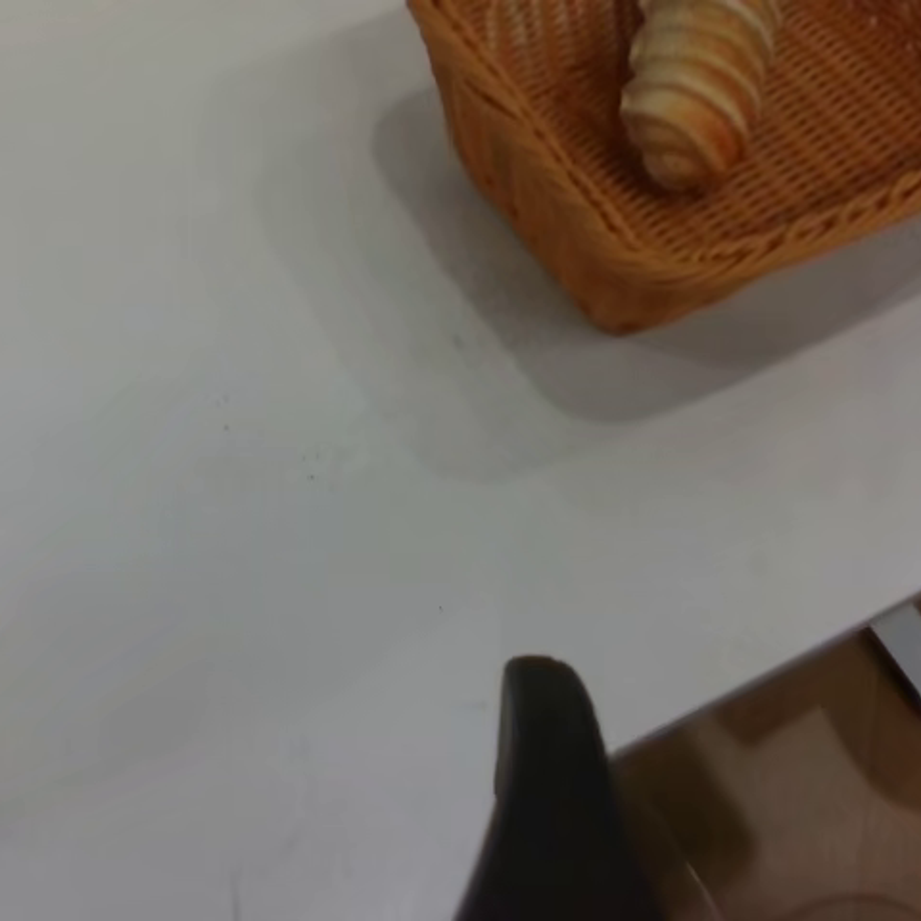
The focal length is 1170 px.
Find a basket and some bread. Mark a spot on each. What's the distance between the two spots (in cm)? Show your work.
Basket: pixel (841, 162), depth ≈ 52.7 cm
Bread: pixel (701, 52), depth ≈ 49.5 cm
Offset in the image plane ≈ 8.1 cm
Depth offset = 52.7 - 49.5 = 3.2 cm
Distance = sqrt(offset in the image plane^2 + depth offset^2) = sqrt(8.1^2 + 3.2^2) = 8.7 cm
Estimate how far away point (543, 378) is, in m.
0.497
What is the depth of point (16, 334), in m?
0.504
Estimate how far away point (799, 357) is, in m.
0.502
